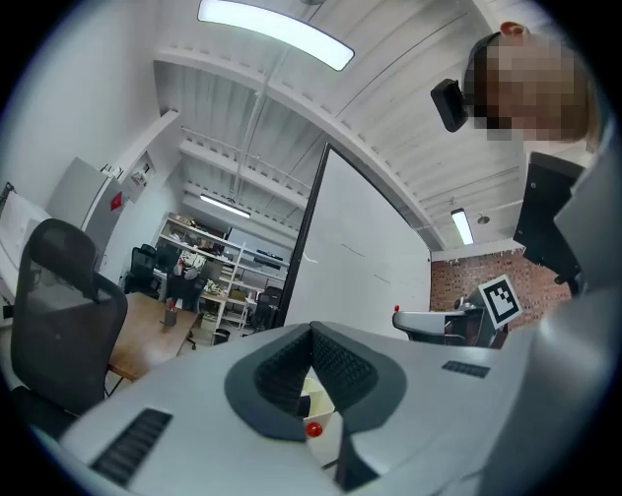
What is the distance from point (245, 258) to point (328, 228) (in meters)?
5.366

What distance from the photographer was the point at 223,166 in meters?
2.445

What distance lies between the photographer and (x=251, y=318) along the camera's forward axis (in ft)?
9.587

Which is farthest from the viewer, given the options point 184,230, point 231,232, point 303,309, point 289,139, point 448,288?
point 231,232

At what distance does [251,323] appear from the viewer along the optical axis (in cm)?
274.9

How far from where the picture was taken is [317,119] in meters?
1.398

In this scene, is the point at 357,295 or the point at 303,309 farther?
the point at 357,295

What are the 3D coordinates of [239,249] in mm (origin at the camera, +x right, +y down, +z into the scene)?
(-2134, 46, 4173)

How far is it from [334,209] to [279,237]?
4868 millimetres

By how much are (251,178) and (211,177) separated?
4.906 ft

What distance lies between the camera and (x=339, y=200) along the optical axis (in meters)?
0.544

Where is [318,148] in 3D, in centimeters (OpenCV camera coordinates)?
(11.8, -152.4, 201.0)

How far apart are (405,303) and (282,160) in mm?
2709

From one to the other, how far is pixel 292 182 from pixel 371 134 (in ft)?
5.777

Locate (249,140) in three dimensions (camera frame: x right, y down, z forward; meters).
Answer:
(-0.995, -1.754, 2.007)

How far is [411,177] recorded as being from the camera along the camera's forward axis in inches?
80.83

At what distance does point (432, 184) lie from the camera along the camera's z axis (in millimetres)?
2015

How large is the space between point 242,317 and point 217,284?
3.741 ft

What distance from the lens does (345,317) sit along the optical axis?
47.2 cm

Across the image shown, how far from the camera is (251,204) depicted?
411.0 cm

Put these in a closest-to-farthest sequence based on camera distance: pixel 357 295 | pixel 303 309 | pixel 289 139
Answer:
pixel 303 309
pixel 357 295
pixel 289 139

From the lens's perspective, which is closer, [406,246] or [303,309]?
[303,309]

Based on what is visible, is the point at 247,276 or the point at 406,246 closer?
the point at 406,246
